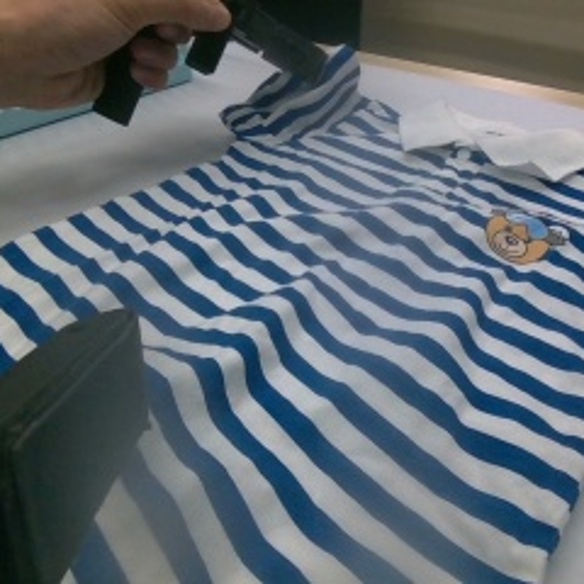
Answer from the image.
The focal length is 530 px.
Determine whether the bear badge is narrower than 4.3 centimetres. Write 1 for yes and 0 for no.
Answer:
1
